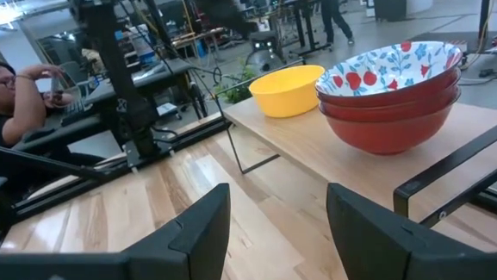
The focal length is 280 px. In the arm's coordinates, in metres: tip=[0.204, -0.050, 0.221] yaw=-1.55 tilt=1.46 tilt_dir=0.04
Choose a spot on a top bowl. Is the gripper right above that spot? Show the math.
Top bowl: at (399, 72)
Where the gripper would land: below the image
Offset right in the image ≈ 0.139 m
Offset up in the image ≈ 0.199 m
Image right, in the arm's axes = (cos(yaw), sin(yaw)) = (cos(-1.55), sin(-1.55)) = (0.021, -1.000)
Image up, in the arm's axes = (-sin(yaw), cos(yaw)) = (1.000, 0.021)
Move = offset right × image right + offset up × image up = 0.139 × (0.021, -1.000) + 0.199 × (1.000, 0.021) = (0.202, -0.135) m
New position = tip + move = (0.204, -0.050) + (0.202, -0.135) = (0.406, -0.185) m
Length of the move = √(0.202² + (-0.135)²) = 0.243 m
Lined up (within 0.02 m)? 0.243 ≥ 0.02, so no
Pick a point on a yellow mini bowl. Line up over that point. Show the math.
Yellow mini bowl: at (282, 105)
Where the gripper would land: below the image
Offset right in the image ≈ 0.018 m
Offset up in the image ≈ 0.297 m
Image right, in the arm's axes = (cos(yaw), sin(yaw)) = (cos(-1.55), sin(-1.55)) = (0.021, -1.000)
Image up, in the arm's axes = (-sin(yaw), cos(yaw)) = (1.000, 0.021)
Move = offset right × image right + offset up × image up = 0.018 × (0.021, -1.000) + 0.297 × (1.000, 0.021) = (0.297, -0.012) m
New position = tip + move = (0.204, -0.050) + (0.297, -0.012) = (0.501, -0.062) m
Length of the move = √(0.297² + (-0.012)²) = 0.297 m
Already lined up (within 0.02 m)? 0.297 ≥ 0.02, so no
